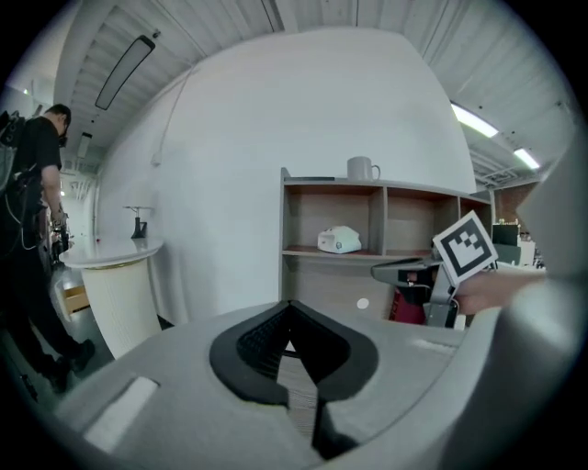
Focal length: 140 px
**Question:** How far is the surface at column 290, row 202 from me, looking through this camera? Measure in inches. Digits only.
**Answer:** 20.4

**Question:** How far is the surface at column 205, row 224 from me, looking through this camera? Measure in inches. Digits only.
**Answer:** 24.9

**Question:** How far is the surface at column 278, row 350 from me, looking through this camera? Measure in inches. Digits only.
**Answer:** 3.3

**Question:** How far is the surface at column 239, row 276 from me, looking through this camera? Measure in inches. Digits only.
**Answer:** 23.7

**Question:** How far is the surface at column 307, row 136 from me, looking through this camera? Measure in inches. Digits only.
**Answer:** 20.6

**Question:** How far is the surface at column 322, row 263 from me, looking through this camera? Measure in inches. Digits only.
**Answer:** 20.8

